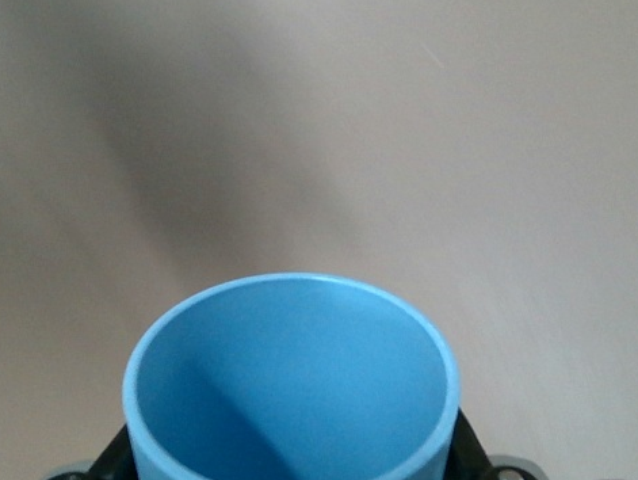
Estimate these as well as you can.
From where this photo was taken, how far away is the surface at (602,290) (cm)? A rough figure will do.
The depth is 34 centimetres.
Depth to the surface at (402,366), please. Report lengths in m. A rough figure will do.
0.15 metres.
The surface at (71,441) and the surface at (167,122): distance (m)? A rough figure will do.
Roughly 0.24 metres.
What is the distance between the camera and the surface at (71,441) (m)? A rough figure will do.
Depth: 0.39 metres.
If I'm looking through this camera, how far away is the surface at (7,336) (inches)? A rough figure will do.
Looks like 15 inches.
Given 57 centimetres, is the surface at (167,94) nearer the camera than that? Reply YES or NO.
YES
